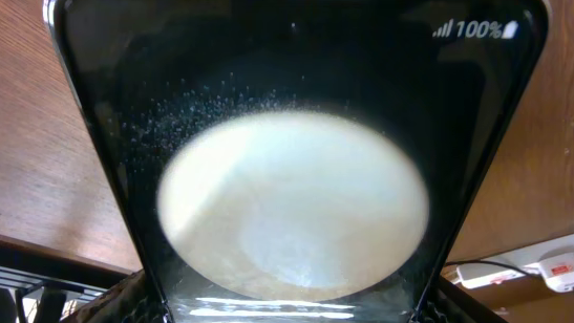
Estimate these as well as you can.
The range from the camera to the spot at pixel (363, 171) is 6.7 cm.
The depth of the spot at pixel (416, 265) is 8.0 cm.
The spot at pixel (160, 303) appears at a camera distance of 9.0 cm.
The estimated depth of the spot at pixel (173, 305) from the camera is 9.2 cm.
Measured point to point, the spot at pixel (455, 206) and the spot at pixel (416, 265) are 1.9 cm apart.
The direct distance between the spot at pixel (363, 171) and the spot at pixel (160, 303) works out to 6.5 cm.
